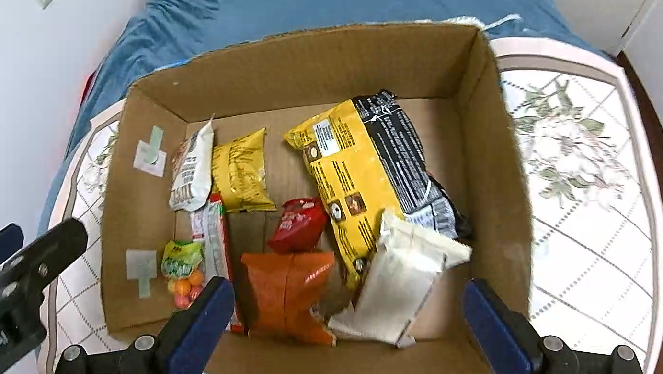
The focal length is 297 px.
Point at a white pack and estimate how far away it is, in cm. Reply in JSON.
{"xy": [402, 285], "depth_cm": 19.5}
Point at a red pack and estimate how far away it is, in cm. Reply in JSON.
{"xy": [300, 225], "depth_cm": 23.5}
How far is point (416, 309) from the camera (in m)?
0.20
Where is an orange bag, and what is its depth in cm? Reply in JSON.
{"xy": [286, 294], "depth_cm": 21.5}
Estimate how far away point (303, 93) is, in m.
0.27
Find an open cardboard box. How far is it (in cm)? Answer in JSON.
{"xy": [312, 63], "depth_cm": 22.3}
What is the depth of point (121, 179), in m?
0.22
